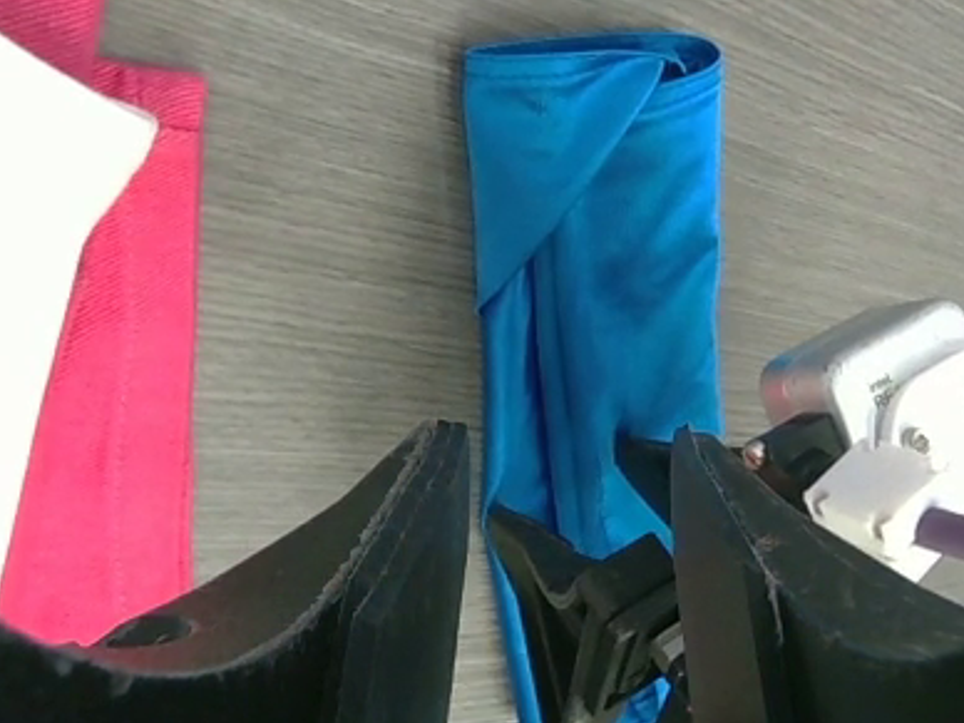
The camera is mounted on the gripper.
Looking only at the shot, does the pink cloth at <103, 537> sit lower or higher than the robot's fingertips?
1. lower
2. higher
1. lower
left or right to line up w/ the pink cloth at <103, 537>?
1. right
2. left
2. left
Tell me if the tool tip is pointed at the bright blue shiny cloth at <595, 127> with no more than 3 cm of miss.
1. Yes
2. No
2. No
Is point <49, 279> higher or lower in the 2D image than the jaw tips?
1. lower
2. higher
2. higher
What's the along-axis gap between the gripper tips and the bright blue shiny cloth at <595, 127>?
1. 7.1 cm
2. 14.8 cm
2. 14.8 cm
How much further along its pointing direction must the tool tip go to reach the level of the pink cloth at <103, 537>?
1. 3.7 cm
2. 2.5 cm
1. 3.7 cm
